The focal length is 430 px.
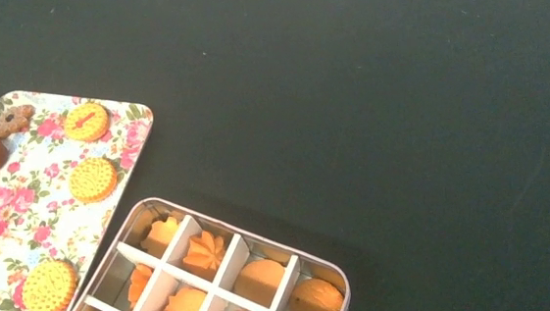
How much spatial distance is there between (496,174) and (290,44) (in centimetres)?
25.2

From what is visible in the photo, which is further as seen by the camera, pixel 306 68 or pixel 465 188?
pixel 306 68

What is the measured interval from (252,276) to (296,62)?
0.251 m

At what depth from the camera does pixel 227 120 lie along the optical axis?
0.446 m

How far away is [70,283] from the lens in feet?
1.151

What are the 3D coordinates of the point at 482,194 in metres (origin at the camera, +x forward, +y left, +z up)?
(0.374, -0.174, -0.033)

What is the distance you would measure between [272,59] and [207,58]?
0.254ft

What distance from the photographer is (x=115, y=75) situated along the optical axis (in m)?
0.502

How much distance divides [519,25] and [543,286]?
0.281 m

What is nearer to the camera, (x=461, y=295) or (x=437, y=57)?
(x=461, y=295)

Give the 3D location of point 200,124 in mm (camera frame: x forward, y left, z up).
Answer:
(448, 80, 33)

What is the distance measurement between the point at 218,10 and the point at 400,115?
0.272 meters

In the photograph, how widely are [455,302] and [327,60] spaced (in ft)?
0.893

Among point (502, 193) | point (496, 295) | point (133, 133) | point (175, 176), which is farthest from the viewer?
point (133, 133)

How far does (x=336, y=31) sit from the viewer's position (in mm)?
499

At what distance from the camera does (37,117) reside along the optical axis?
1.563ft

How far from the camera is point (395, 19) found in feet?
1.638

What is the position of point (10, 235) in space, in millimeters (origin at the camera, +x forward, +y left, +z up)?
(393, 261, -79)

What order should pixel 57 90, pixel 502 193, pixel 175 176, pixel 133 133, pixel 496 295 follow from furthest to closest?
pixel 57 90 → pixel 133 133 → pixel 175 176 → pixel 502 193 → pixel 496 295

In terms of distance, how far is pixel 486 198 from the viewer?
37.2 centimetres

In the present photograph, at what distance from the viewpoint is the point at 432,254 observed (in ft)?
1.151

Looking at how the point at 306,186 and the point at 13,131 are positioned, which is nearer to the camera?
the point at 306,186

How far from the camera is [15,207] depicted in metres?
0.410
